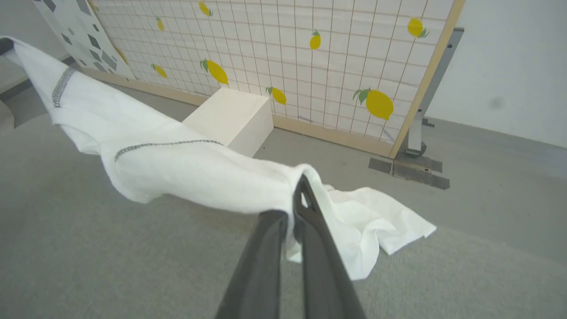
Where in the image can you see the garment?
(191, 172)

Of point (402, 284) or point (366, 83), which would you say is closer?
point (402, 284)

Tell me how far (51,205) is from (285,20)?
0.623 m

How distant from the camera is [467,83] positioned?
2.109 feet

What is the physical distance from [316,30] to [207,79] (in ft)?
1.635

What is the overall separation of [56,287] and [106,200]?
103 mm

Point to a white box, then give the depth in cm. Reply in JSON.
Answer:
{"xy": [230, 115], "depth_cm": 75.9}

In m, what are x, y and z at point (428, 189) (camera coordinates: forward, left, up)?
(0.663, -0.443, -0.097)

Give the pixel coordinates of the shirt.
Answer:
[381,230]

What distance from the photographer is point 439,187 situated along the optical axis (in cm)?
66.4

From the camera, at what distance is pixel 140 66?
1.013 meters

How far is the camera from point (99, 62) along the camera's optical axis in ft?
3.715

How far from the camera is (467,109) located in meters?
0.695

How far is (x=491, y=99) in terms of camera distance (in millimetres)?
644

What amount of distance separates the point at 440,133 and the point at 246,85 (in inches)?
29.42

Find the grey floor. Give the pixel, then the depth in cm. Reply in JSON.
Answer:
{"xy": [487, 199], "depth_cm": 62.6}

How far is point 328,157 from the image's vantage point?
2.584 ft

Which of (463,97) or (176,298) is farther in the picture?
(463,97)

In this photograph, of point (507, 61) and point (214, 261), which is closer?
point (214, 261)

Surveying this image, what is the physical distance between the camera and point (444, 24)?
0.450 meters

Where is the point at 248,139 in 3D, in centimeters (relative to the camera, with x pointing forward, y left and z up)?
(76.3, 12.2, 6.5)
